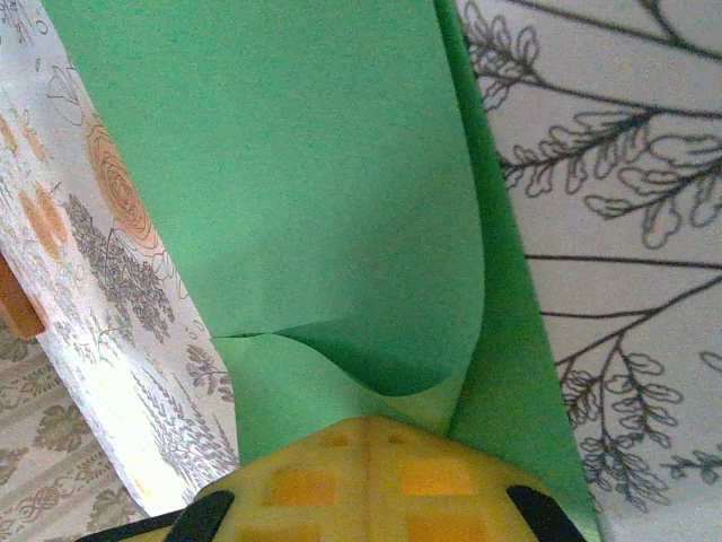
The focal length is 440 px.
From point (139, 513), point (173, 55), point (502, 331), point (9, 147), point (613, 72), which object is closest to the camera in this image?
point (613, 72)

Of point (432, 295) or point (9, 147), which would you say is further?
point (9, 147)

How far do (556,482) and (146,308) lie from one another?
0.153 m

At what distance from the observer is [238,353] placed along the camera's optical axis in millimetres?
121

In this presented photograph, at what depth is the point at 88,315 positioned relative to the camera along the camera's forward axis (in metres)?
0.249

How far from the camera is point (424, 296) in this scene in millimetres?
68

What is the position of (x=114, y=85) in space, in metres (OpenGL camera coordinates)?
(-0.062, 0.046, -0.107)

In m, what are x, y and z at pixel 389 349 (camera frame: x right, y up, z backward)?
(0.005, -0.014, -0.079)

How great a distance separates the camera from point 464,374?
0.068 metres

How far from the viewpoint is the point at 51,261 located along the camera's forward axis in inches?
10.02

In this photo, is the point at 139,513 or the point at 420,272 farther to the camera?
the point at 139,513

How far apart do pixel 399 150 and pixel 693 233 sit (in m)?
0.035

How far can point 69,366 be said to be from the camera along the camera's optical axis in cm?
41.6

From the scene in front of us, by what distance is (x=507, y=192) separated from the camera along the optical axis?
0.169 ft

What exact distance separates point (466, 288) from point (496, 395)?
0.018m

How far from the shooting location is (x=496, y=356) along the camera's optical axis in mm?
63

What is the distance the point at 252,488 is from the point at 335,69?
0.200ft

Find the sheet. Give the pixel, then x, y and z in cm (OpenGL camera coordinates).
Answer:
(293,169), at (-1.2, 1.7, -7.7)
